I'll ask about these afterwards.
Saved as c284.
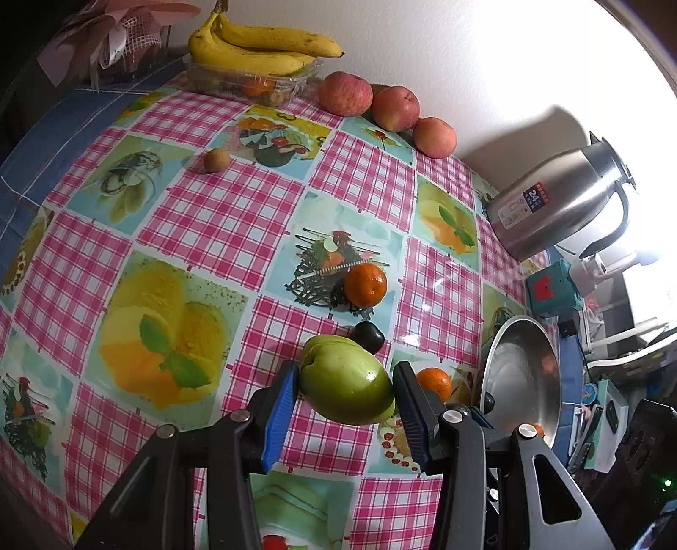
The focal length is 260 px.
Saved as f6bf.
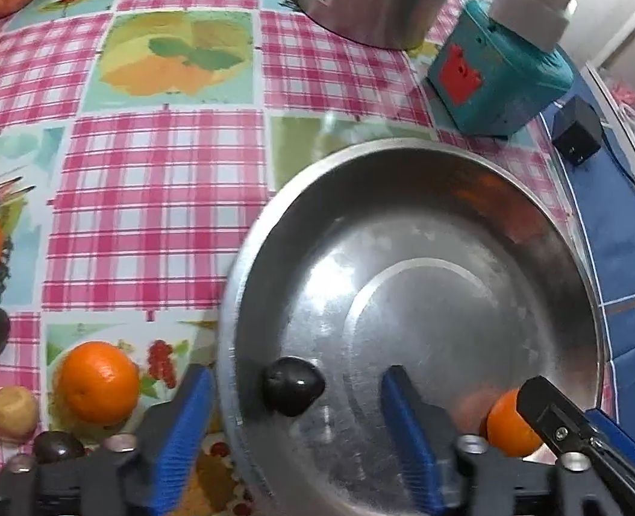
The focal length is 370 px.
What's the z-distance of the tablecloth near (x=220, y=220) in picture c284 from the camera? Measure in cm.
Approx. 20.4 centimetres
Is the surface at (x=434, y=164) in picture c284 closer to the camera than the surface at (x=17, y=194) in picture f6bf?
No
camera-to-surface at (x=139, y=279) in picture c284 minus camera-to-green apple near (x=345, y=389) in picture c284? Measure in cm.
Approx. 5.5 centimetres
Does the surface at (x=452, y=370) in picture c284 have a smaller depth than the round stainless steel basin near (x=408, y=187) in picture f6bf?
No
